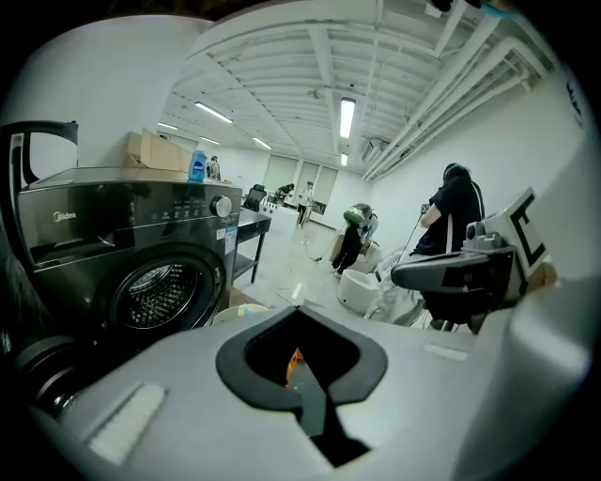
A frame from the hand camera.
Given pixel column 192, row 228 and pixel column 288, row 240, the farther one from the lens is pixel column 288, row 240.
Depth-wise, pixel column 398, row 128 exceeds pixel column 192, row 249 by 1.48 m.
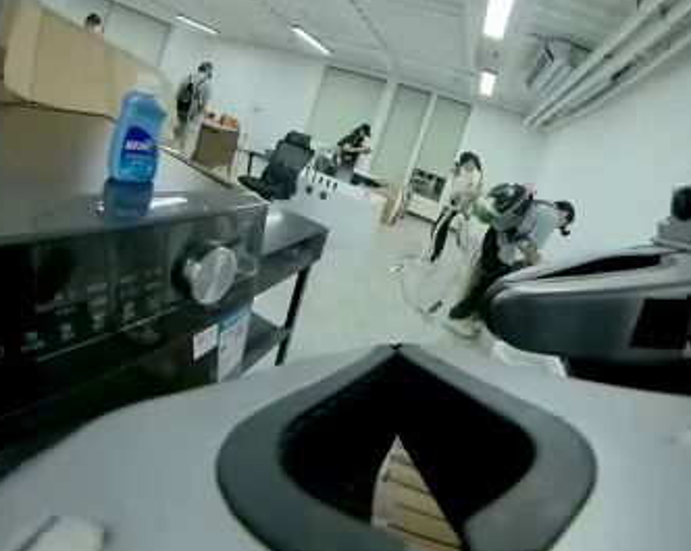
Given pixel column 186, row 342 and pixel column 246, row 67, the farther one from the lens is pixel column 246, row 67.
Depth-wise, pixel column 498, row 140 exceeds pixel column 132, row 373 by 3.68 m.
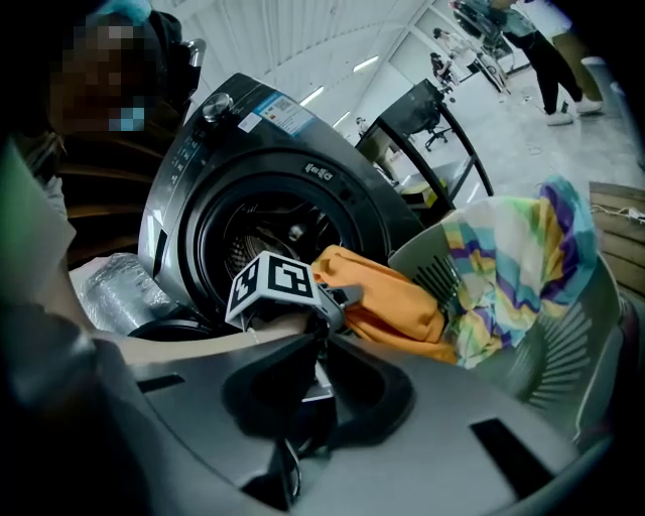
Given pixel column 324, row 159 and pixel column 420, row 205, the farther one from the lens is pixel column 420, row 205.
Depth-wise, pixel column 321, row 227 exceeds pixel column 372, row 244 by 0.42 m.
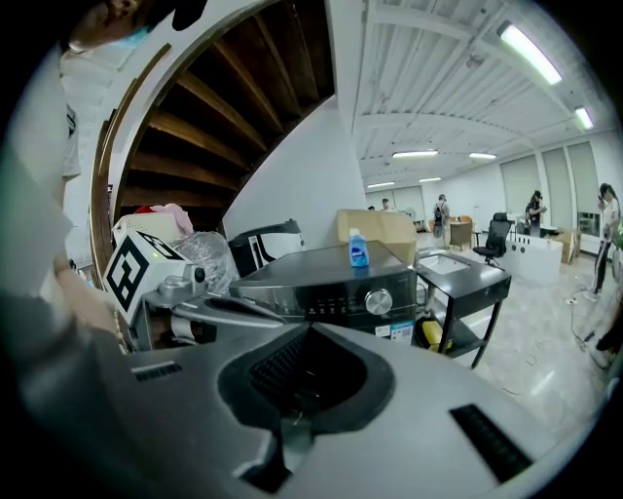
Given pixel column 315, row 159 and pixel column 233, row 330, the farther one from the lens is pixel column 315, row 159.
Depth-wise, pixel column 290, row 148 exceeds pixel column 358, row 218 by 0.46 m.
